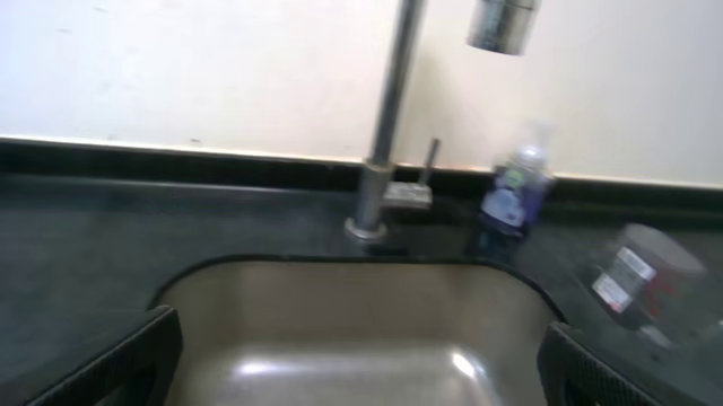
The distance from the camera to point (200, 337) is 43.2 centimetres.
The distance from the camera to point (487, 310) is 49.2 centimetres.
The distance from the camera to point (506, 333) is 48.1 centimetres.
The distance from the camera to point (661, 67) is 52.6 centimetres.
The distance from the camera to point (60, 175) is 46.4 centimetres.
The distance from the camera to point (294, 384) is 48.4 centimetres.
